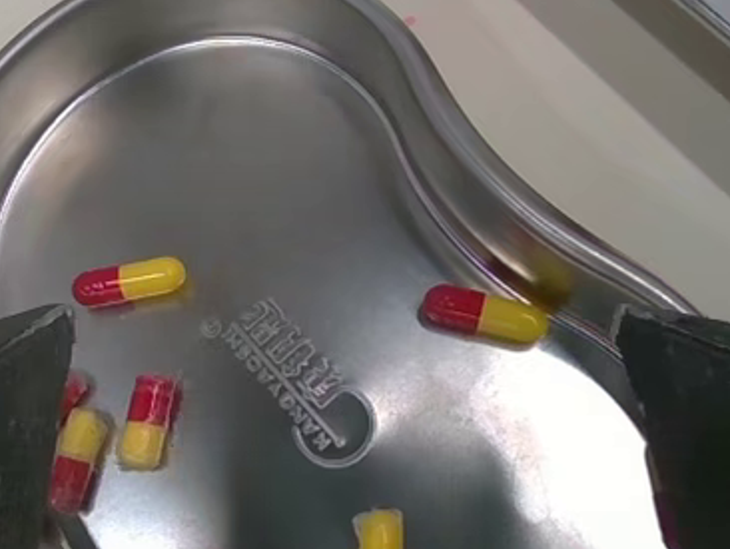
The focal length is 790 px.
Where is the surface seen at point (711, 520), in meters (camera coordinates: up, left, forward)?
(-0.025, -0.035, 0.085)

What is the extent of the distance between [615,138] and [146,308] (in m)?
0.10

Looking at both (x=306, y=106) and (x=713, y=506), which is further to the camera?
(x=306, y=106)

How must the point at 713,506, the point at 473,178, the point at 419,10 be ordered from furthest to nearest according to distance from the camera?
the point at 419,10
the point at 473,178
the point at 713,506

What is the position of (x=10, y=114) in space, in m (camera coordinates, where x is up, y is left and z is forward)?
(0.036, 0.079, 0.168)

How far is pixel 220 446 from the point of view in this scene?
0.500 ft

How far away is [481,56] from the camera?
18.3cm

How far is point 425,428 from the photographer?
15.0cm

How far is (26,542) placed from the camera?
0.260 ft

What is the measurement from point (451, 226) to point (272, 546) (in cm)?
7.0

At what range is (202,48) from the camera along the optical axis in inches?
7.14

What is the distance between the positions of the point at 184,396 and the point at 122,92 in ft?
0.24

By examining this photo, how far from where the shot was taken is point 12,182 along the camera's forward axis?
170mm

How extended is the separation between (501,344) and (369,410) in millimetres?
28

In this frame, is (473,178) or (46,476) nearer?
(46,476)

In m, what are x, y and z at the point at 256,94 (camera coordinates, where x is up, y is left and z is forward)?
(0.041, 0.025, 0.177)

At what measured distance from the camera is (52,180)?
0.17m

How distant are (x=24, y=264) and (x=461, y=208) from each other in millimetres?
94

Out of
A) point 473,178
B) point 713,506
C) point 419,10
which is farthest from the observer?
point 419,10

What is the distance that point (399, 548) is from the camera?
139 mm

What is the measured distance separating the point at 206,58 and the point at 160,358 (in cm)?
7.1

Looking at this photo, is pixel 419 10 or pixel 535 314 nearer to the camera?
pixel 535 314

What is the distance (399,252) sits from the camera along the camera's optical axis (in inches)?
6.37
